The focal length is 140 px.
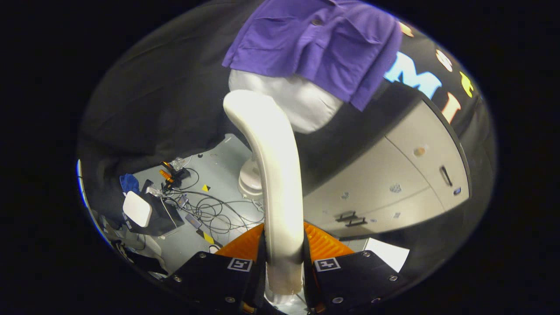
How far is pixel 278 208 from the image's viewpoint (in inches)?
3.85

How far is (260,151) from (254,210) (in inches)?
35.42

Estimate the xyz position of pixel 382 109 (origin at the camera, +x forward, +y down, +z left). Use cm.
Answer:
(27.2, -15.4, -24.2)

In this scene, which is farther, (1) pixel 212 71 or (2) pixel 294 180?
(1) pixel 212 71

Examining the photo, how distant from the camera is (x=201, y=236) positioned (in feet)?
2.336

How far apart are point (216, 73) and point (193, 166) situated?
76.0 centimetres

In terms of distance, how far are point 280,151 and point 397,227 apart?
30.90 inches

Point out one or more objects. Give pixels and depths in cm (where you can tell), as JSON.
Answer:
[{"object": "blue cloth", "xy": [129, 181]}, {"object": "white mannequin torso", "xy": [302, 107], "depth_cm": 29.7}, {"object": "purple shirt", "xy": [319, 43]}, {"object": "white sheet", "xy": [389, 253]}, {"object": "white garment steamer", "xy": [273, 175], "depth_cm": 9.8}, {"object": "dark case", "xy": [164, 213]}]

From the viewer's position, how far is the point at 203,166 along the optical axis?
0.946 meters

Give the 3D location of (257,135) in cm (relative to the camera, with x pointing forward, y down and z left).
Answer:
(9.5, -2.1, 1.9)

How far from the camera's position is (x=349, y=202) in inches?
20.98

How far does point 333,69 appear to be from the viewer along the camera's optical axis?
0.702ft

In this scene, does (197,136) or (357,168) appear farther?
(197,136)

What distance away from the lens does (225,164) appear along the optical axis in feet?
3.300

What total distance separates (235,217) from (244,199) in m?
0.153

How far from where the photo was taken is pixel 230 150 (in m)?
1.078

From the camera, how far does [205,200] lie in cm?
83.9

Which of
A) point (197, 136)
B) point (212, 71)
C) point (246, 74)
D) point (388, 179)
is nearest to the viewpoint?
point (246, 74)
